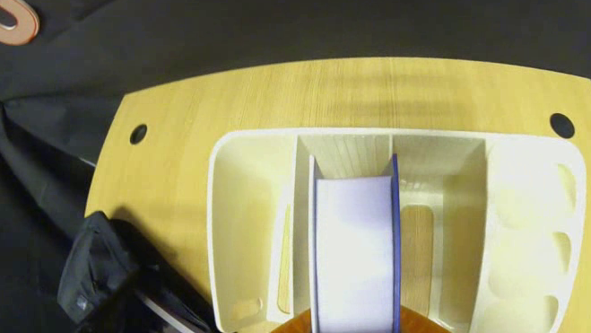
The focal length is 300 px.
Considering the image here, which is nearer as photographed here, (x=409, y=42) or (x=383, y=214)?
(x=383, y=214)

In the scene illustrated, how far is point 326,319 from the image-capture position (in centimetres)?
11.4

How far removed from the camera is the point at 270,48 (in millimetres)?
444

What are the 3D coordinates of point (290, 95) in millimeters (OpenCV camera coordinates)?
(-12, -139, 487)

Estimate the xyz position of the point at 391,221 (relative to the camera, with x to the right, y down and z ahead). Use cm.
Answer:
(4.4, 2.9, 12.6)

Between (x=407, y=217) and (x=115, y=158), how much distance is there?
627mm

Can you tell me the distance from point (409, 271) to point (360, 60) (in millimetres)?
396

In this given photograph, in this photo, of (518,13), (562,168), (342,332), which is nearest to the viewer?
(342,332)

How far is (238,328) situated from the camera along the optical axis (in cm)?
29.6

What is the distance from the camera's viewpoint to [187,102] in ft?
1.84

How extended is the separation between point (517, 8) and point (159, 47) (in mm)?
550

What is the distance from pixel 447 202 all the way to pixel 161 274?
0.44 m

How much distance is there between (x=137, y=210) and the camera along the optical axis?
498 millimetres

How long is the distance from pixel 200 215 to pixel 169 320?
19.5cm

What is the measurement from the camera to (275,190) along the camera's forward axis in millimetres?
398

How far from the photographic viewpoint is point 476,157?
21.2 cm

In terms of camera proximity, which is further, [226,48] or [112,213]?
[112,213]

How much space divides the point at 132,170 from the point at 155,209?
0.445 ft

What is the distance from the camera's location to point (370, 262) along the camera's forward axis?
121 mm

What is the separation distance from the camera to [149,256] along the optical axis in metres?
0.42

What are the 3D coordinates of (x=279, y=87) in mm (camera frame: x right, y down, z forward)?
(-32, -160, 500)

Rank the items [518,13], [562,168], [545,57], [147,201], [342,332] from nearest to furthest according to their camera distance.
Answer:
[342,332], [562,168], [518,13], [545,57], [147,201]

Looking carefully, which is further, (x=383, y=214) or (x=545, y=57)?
(x=545, y=57)
